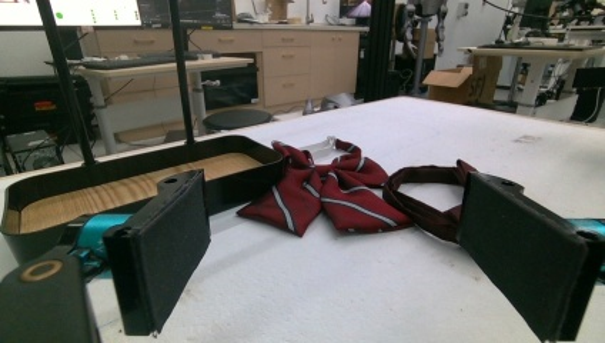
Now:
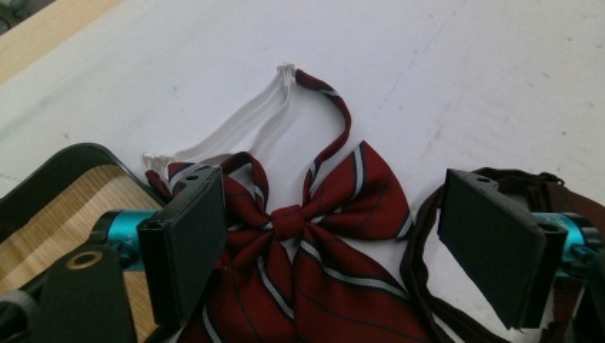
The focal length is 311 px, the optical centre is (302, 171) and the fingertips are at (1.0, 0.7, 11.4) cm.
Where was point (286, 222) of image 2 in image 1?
[322, 168]
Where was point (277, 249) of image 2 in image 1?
[315, 175]
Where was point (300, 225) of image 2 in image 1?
[329, 168]
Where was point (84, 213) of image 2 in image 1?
[223, 162]
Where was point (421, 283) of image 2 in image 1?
[393, 190]
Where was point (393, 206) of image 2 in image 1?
[380, 175]
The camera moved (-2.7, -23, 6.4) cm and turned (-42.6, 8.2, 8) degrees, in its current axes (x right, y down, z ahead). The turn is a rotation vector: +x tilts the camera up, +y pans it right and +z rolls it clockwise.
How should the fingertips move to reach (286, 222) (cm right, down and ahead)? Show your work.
In image 1: (322, 168)
Lens distortion: small
With the camera's turn undone = (322, 168) rotated by (42.6, -8.2, -8) degrees = (252, -121)
Shift in y = -121 - 222 = -343 px
Pixels from centre = -121 - 171 = -292 px
Depth = (focal length * move down - pixels from centre * move ahead) / shift = (311 * (-23) - (-292) * 6.4) / (-343) = (-7153 - (-1868.8)) / (-343) = -5284.2 / (-343) = 15.4 cm
Right of the camera = (x - centre x) * depth / focal length = (286 - 302) * 15.4 / 311 = -0.8 cm
Down from the camera = (y - centre y) * depth / focal length = (222 - 171) * 15.4 / 311 = 2.5 cm
Offset = (right, down, depth) - fingertips = (-0.8, 2.5, 15.4) - (1.0, 0.7, 11.4) = (-1.8, 1.8, 4.0) cm
Between the fingers? no
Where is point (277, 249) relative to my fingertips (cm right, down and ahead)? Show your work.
In image 1: (315, 175)
Lens distortion: small
With the camera's turn undone = (315, 175) rotated by (42.6, -8.2, -8) degrees = (244, -107)
Shift in y = -107 - 249 = -356 px
Pixels from centre = -107 - 171 = -278 px
Depth = (focal length * move down - pixels from centre * move ahead) / shift = (311 * (-23) - (-278) * 6.4) / (-356) = (-7153 - (-1779.2)) / (-356) = -5373.8 / (-356) = 15.1 cm
Right of the camera = (x - centre x) * depth / focal length = (277 - 302) * 15.1 / 311 = -1.2 cm
Down from the camera = (y - centre y) * depth / focal length = (249 - 171) * 15.1 / 311 = 3.8 cm
Offset = (right, down, depth) - fingertips = (-1.2, 3.8, 15.1) - (1.0, 0.7, 11.4) = (-2.2, 3.1, 3.7) cm
Between the fingers? no
